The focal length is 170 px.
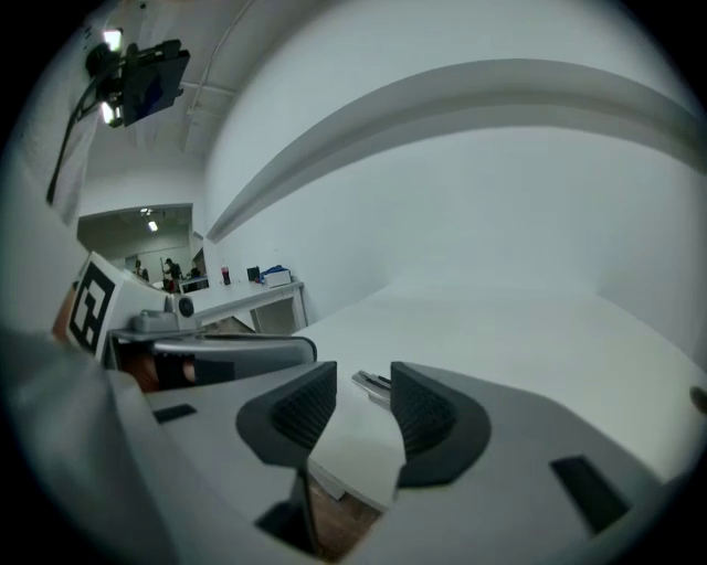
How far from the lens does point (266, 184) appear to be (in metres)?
1.03

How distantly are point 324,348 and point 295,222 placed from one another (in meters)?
0.89

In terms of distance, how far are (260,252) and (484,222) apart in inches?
58.85

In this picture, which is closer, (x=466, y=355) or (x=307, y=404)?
(x=307, y=404)

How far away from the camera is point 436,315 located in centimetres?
36.1

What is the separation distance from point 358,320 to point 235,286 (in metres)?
1.19

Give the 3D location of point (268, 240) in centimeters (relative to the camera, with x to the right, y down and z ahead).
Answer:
(-66.0, -30.2, 117.6)

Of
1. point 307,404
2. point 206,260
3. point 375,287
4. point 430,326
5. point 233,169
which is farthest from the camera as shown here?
point 206,260

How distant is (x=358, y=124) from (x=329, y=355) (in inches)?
33.26

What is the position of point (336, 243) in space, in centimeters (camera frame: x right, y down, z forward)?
(-9.3, -17.8, 80.5)

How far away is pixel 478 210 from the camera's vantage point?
440 millimetres

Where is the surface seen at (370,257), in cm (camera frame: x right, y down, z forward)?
(6.6, -9.4, 71.2)

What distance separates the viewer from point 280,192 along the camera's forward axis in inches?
39.40

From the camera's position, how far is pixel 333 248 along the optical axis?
823 millimetres

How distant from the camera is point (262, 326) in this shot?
1.46m

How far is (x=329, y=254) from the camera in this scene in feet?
2.77

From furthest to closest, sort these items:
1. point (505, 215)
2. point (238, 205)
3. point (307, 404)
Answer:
point (238, 205) → point (505, 215) → point (307, 404)

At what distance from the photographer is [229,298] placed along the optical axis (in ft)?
2.38

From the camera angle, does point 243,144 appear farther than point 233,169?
No

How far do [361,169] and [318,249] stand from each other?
0.46 m

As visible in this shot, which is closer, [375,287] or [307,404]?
[307,404]

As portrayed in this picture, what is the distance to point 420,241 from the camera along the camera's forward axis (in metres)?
0.58

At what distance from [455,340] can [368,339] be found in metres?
0.15
